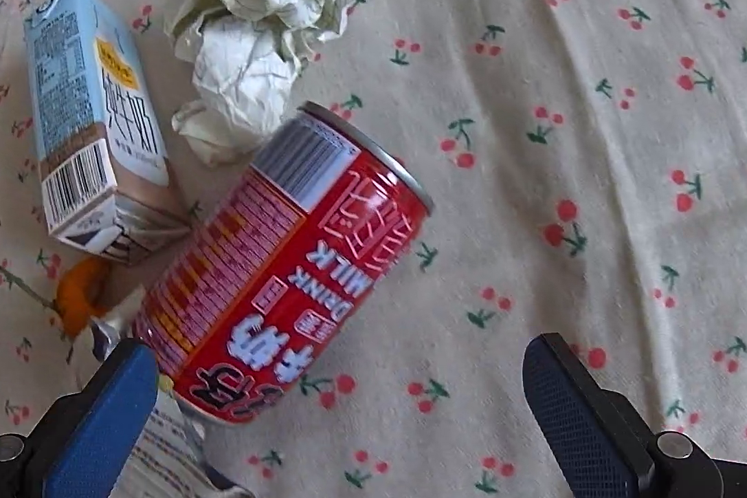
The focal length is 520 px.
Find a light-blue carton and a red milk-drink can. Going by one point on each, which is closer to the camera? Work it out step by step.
Light-blue carton: at (95, 124), depth ≈ 16.1 cm
Red milk-drink can: at (288, 269), depth ≈ 12.9 cm
Compare the depths: 12.9 < 16.1
Closer: red milk-drink can
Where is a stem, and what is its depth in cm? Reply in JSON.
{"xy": [24, 287], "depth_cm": 21.3}
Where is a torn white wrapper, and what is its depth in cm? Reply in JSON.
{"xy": [185, 489], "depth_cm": 16.2}
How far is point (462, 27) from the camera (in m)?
0.186
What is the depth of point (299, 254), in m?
0.129
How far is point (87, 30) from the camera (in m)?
0.183
